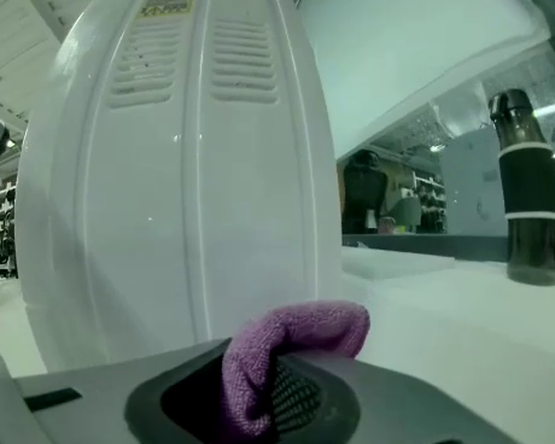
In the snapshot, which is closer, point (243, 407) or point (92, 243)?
point (243, 407)

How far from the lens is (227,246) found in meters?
0.11

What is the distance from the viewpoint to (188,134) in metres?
0.11

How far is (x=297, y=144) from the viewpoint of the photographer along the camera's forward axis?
137 mm

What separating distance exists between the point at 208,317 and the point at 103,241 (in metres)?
0.09

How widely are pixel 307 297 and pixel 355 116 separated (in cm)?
76.3

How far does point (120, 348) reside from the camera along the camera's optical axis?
0.09 metres

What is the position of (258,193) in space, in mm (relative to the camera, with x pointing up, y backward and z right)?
(19, -124, -12)

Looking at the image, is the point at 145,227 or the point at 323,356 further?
the point at 145,227

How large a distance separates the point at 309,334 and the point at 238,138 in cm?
13.0

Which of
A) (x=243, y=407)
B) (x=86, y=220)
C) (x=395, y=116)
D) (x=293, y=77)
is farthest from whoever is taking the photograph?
(x=395, y=116)

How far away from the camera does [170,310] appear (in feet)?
0.32

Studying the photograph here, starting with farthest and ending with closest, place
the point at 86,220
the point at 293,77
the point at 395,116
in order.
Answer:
1. the point at 395,116
2. the point at 293,77
3. the point at 86,220

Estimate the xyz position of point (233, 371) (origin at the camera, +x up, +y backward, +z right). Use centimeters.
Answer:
(-6.5, -6.2, -1.8)

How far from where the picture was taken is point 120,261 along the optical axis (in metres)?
0.09

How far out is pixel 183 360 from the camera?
61mm

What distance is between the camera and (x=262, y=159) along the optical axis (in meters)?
0.13

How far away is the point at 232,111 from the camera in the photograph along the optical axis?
122 mm

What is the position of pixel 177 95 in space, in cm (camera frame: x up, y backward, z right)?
(9.5, -11.0, -6.9)

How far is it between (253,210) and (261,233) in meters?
0.02

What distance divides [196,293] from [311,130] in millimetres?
149

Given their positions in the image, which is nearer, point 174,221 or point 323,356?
point 323,356

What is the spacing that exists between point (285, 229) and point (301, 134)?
0.08 metres
